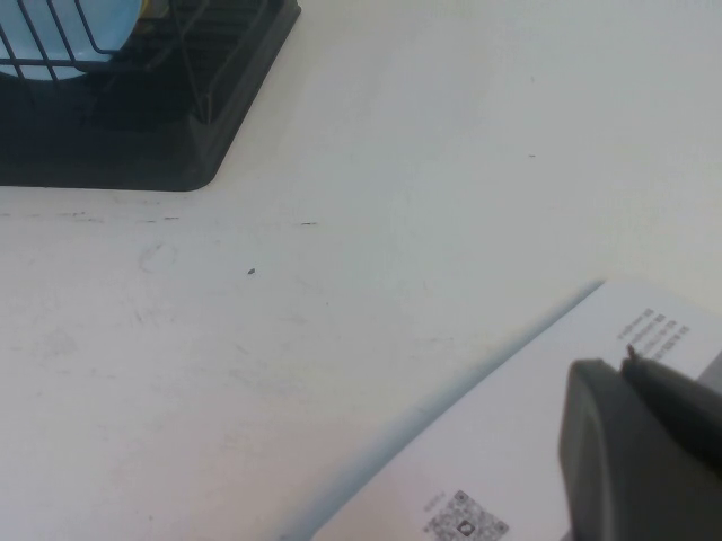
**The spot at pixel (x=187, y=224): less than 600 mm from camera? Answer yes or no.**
yes

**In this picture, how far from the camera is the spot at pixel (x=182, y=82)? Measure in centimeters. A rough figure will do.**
The camera is 41 cm from the spot at pixel (x=182, y=82).

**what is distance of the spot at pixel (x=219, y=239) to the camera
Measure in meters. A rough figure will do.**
It's 0.37 m away.

